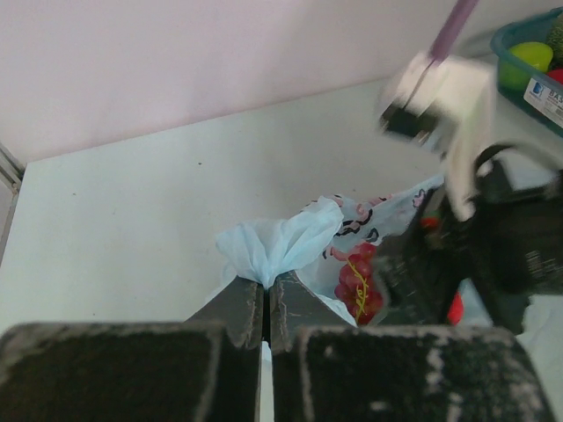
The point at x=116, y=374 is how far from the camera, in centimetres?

~3.1 centimetres

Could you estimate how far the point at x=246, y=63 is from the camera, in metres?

~0.637 metres

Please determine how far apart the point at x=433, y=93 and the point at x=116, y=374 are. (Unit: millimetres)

~173 millimetres

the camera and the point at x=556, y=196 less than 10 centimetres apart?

No

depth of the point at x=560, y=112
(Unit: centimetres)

~55.5 centimetres

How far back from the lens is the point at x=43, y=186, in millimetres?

~625 millimetres

